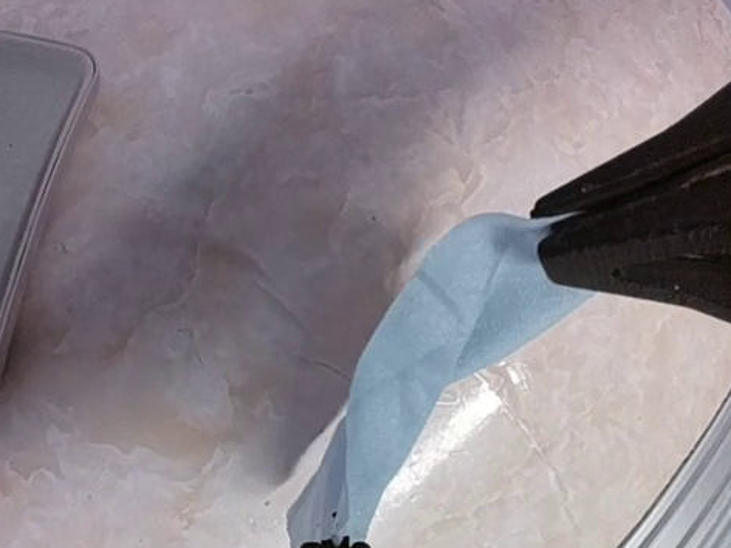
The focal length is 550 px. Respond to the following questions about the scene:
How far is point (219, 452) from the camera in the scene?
0.695ft

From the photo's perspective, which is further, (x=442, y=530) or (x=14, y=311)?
(x=442, y=530)

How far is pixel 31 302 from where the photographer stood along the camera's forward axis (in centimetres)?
19.7

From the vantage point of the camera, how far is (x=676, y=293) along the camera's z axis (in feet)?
0.280

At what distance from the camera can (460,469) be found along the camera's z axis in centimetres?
24.3

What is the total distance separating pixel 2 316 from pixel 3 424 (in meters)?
0.046

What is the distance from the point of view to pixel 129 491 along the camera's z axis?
0.649 feet

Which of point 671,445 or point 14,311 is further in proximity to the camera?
point 671,445

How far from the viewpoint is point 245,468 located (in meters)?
0.214

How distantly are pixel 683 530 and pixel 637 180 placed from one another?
304mm

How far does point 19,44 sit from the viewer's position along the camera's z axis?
19.8cm

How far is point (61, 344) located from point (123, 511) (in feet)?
0.243

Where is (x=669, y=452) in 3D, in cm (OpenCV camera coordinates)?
(18.7, 10.6, 28.6)

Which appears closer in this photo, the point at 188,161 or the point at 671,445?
the point at 188,161

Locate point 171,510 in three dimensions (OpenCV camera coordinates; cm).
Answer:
(-7.9, 9.8, 20.2)

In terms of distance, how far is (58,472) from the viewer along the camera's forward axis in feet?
0.622

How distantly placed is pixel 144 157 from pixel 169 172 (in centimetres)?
1.3

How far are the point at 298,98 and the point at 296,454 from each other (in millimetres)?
160

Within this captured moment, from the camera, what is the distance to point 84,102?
20.7 centimetres

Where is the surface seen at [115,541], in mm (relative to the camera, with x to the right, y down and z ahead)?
(-103, 111, 192)

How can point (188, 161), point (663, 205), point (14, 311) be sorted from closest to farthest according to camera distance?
1. point (663, 205)
2. point (14, 311)
3. point (188, 161)

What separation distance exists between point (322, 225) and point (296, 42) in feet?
0.308

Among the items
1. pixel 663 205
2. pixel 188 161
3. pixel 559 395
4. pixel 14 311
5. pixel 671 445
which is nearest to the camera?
pixel 663 205
